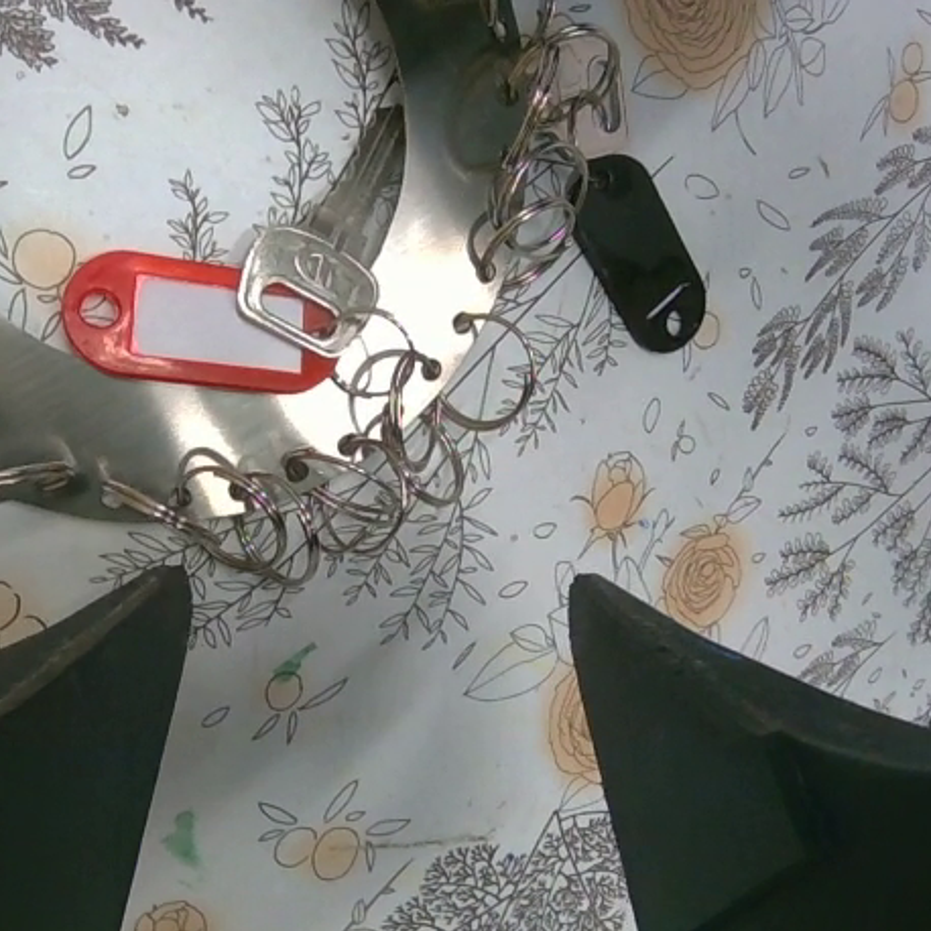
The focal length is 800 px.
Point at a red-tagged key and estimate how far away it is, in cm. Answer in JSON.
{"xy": [147, 316], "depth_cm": 13.9}
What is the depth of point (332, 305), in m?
0.153
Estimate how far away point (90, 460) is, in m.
0.141
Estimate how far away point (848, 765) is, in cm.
6.2
